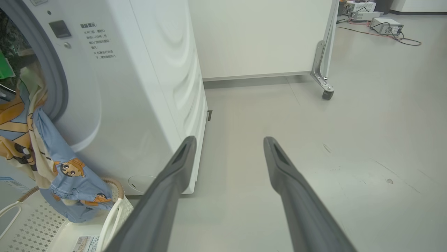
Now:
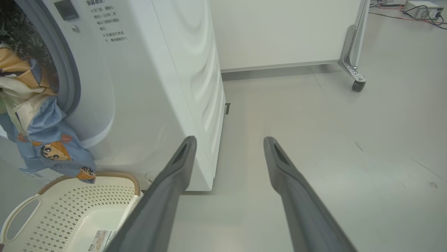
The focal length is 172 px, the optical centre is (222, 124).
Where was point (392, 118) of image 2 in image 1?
[356, 123]
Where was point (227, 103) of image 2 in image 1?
[209, 110]
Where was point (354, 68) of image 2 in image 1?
[325, 78]
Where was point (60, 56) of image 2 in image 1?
[50, 68]
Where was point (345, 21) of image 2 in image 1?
[315, 37]
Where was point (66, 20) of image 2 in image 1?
[59, 38]
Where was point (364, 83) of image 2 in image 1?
[332, 92]
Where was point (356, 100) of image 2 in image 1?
[326, 108]
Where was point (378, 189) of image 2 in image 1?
[342, 187]
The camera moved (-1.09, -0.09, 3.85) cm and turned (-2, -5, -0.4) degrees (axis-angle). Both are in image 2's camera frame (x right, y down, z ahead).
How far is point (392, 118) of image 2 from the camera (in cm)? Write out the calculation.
Same point in image 1: (356, 123)
Lens distortion: too large to triangulate
Depth ≈ 58.9 cm
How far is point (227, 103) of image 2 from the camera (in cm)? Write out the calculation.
Same point in image 1: (209, 110)
Lens distortion: small
Corrected for the turn = (209, 110) rotated by (2, 5, 0.4) degrees = (224, 104)
Shift in x = 224 − 227 = -3 px, too small to triangulate
Depth ≈ 79.9 cm
